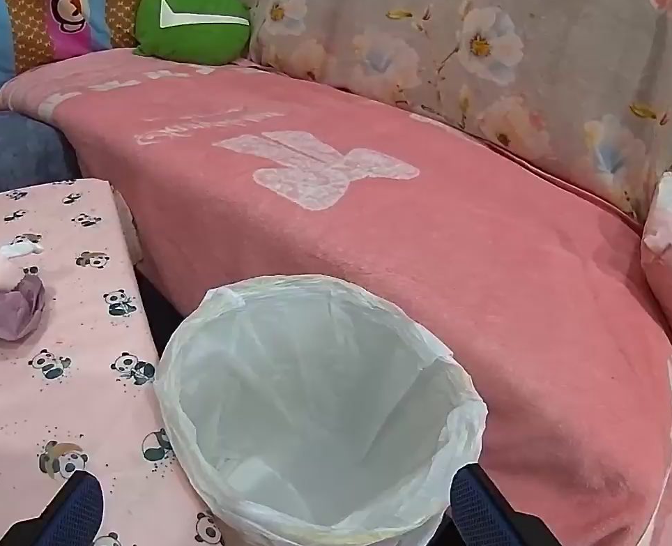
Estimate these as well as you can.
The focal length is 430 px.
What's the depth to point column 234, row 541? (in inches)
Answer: I'd estimate 8.8 inches.
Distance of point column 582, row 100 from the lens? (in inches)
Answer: Looks like 29.1 inches.
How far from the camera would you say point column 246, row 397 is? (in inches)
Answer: Looks like 16.6 inches.
